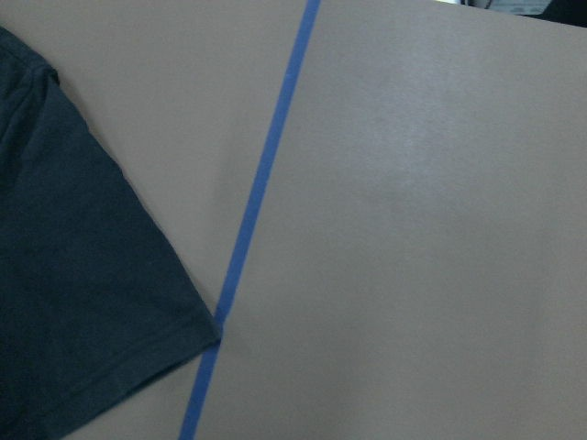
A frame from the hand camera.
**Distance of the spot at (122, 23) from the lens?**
33.2 cm

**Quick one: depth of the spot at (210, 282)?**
28.8 cm

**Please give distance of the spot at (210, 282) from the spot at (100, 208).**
9.6 cm

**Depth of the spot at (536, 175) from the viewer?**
28.9 cm

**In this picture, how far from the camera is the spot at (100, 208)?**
30.1 cm

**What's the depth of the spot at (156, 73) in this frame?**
32.1 cm

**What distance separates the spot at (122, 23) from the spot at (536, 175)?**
32.7 cm

